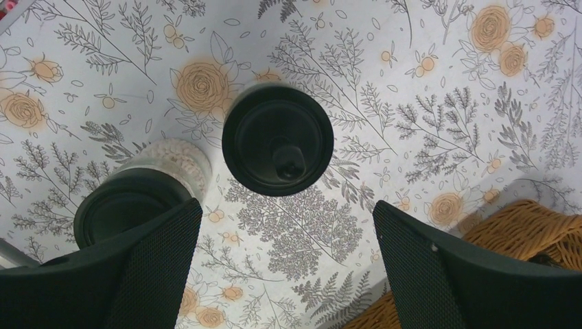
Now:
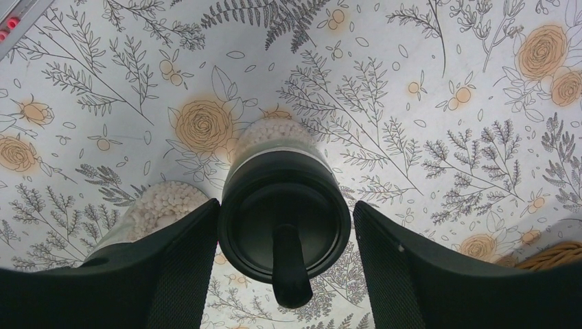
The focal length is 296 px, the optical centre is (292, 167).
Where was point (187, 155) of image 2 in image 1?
[186, 114]
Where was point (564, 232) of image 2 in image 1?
[519, 191]
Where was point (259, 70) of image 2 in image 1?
[253, 37]
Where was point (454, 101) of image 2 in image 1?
[420, 69]
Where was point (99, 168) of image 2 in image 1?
[103, 126]
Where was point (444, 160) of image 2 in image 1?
[414, 122]
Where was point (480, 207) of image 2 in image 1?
[446, 167]
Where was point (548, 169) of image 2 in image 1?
[501, 133]
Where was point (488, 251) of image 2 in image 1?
[456, 210]
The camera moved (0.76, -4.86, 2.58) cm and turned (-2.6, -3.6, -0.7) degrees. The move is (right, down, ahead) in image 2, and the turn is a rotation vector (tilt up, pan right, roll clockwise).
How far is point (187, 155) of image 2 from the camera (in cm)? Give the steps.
Same point in image 1: (186, 114)
Lens distortion: small
With the camera's turn undone = (186, 114) rotated by (2.6, 3.6, 0.7) degrees = (206, 100)
Parallax in y = 100 − 155 = -55 px
Pixels from centre = 100 − 167 = -67 px
Depth = (focal length × move down − pixels from centre × move ahead) ÷ parallax = (296 × (-4.86) − (-67) × 2.58) ÷ (-55) = (-1438.56 − (-172.86)) ÷ (-55) = -1265.7 ÷ (-55) = 23.0 cm
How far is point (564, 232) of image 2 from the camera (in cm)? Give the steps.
Same point in image 1: (519, 191)
Lens distortion: small
With the camera's turn undone = (519, 191) rotated by (2.6, 3.6, 0.7) degrees = (549, 181)
Parallax in y = 181 − 232 = -51 px
Pixels from centre = 181 − 167 = 14 px
Depth = (focal length × move down − pixels from centre × move ahead) ÷ parallax = (296 × (-4.86) − 14 × 2.58) ÷ (-51) = (-1438.56 − 36.12) ÷ (-51) = -1474.68 ÷ (-51) = 28.9 cm
